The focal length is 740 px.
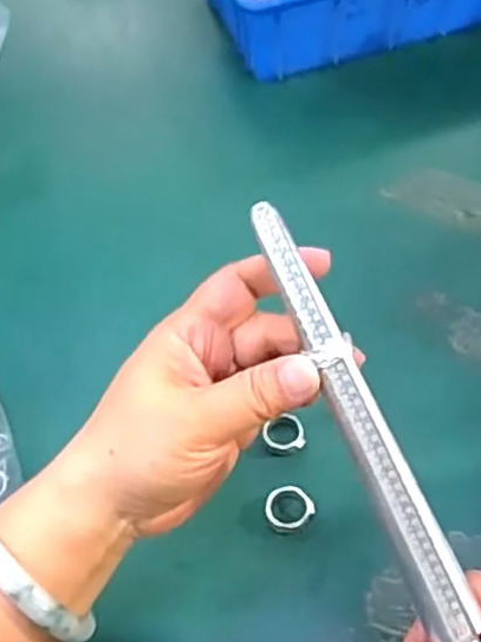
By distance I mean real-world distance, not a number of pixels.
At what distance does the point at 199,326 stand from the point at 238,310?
0.019 metres

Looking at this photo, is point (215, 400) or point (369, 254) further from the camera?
point (369, 254)

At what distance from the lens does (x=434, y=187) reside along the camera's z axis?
514mm

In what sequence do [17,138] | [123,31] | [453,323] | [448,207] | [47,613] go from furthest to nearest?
[123,31]
[17,138]
[448,207]
[453,323]
[47,613]

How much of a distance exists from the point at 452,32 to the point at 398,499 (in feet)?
1.487

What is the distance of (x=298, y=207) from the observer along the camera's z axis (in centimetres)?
50.3

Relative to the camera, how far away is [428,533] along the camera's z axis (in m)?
0.274

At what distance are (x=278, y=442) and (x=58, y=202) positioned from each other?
0.255m

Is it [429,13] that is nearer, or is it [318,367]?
[318,367]

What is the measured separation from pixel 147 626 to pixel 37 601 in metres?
0.112

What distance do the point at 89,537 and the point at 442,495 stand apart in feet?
0.627

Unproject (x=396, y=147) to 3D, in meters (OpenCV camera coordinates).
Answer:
(0.115, -0.127, 0.550)

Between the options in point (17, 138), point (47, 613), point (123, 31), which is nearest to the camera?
point (47, 613)

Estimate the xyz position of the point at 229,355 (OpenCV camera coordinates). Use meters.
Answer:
(-0.004, 0.014, 0.305)

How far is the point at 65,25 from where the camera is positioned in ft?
2.156

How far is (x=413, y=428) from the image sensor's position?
15.95 inches

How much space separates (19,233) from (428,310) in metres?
0.283

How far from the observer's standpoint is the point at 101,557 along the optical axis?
0.934 feet

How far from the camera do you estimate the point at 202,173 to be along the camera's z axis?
1.793 feet

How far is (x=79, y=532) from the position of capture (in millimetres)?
276

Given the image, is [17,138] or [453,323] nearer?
[453,323]

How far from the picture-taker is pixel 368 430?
0.906 feet

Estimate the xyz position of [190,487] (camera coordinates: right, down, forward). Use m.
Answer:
(-0.019, 0.063, 0.276)
